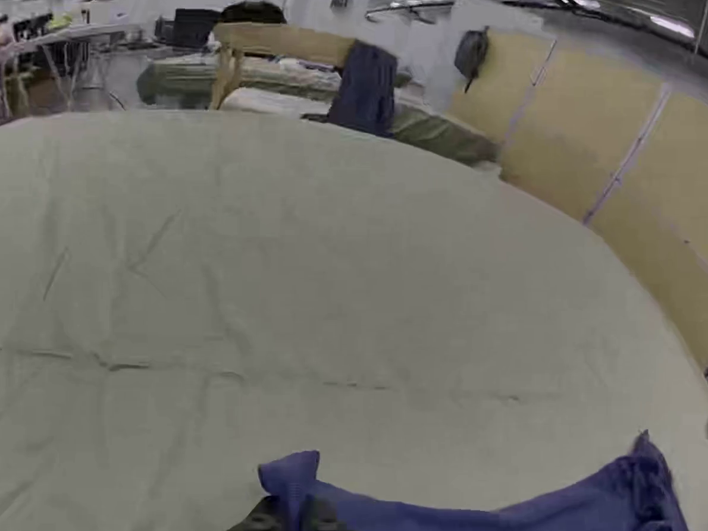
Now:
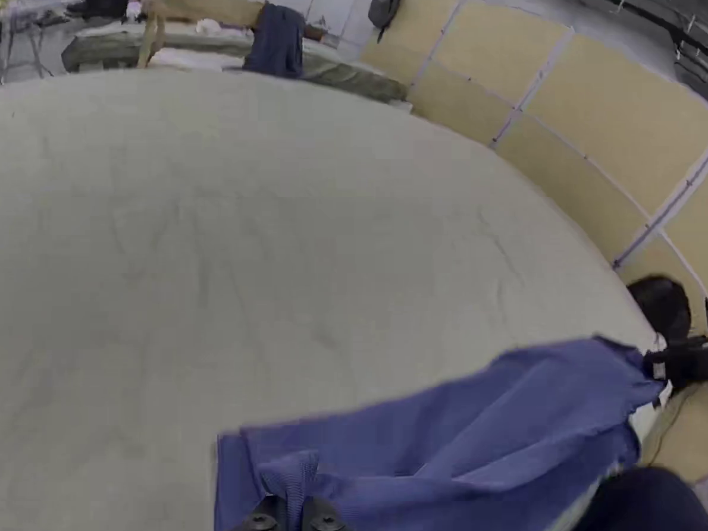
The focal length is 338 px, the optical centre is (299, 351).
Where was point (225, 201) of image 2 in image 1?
[288, 395]
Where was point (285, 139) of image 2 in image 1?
[383, 245]
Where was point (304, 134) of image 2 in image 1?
[407, 235]
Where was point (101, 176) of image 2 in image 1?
[105, 315]
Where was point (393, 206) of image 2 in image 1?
[522, 374]
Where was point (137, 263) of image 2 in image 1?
out of view
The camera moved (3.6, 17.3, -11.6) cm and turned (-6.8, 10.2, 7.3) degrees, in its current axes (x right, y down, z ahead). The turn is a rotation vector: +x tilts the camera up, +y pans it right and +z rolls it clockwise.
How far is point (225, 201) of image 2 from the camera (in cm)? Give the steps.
Match in image 1: (288, 395)
Lens distortion: too large to triangulate
Depth ≈ 34.7 cm
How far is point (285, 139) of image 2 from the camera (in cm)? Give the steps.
Match in image 1: (383, 245)
Lens distortion: too large to triangulate
Depth ≈ 49.4 cm
